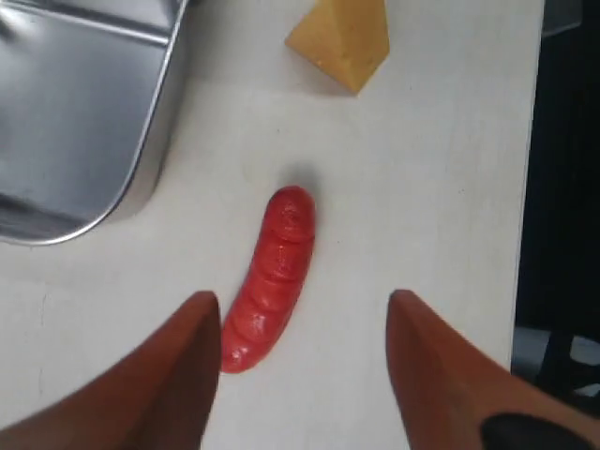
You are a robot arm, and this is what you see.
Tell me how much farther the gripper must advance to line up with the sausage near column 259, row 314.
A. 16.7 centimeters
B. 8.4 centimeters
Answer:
B
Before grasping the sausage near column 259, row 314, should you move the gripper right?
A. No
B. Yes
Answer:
A
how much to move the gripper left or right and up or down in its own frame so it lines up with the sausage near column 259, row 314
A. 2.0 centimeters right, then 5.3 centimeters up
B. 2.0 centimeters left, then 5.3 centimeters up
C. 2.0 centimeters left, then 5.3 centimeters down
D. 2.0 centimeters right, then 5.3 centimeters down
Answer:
C
